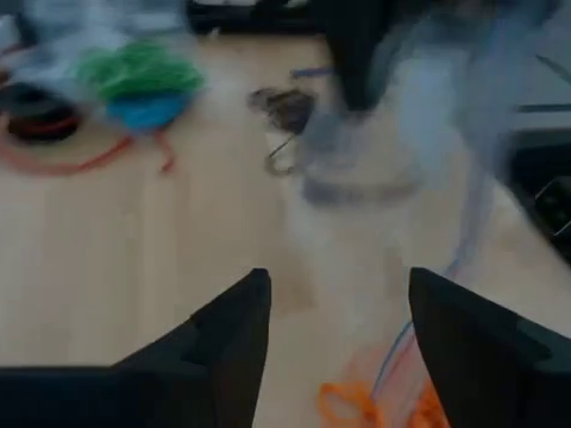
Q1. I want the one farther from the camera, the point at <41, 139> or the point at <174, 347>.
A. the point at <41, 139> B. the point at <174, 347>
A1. A

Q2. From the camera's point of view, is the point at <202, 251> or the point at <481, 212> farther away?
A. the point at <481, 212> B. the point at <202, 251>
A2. A

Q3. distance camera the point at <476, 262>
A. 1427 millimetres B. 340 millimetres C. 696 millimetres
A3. B

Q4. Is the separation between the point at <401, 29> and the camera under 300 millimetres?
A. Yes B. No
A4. A

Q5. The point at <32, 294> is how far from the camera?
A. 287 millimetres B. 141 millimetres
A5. A

